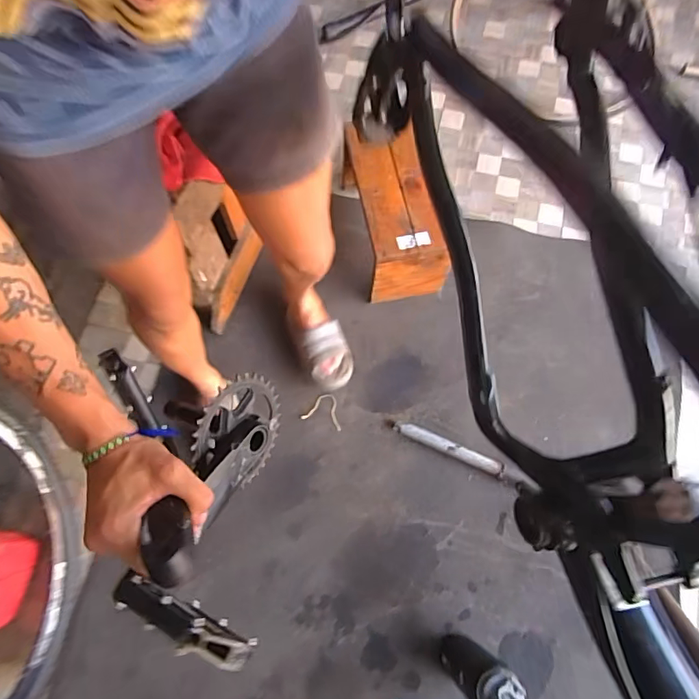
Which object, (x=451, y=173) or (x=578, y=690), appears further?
(x=451, y=173)

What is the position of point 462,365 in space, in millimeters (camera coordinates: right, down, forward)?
(292, 48, 1254)

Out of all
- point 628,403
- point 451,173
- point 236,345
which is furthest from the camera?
point 451,173

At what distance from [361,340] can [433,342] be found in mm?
193

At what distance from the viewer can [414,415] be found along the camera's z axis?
1204 millimetres

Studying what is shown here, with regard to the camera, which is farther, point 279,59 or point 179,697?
point 179,697

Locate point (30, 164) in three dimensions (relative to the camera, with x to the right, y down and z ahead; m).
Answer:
(-0.341, -0.195, 0.510)

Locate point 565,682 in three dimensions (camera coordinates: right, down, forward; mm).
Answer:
(462, 715, 982)

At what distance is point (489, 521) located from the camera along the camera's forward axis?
1.106 m

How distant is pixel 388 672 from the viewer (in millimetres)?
978

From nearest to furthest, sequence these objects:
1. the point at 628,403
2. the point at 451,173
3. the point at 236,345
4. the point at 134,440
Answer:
the point at 134,440
the point at 628,403
the point at 236,345
the point at 451,173

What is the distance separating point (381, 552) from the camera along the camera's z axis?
1066 mm

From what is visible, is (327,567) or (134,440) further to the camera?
(327,567)

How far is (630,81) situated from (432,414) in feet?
2.944

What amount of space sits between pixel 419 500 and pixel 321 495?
0.233 metres

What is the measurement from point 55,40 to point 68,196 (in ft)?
0.541

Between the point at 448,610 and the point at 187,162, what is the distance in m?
1.088

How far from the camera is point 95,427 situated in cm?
38.2

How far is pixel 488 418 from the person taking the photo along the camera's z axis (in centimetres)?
46.8

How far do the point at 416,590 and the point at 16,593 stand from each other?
0.879 metres

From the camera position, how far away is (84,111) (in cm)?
46.2

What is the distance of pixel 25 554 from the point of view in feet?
3.230

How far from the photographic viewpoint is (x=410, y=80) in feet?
1.530
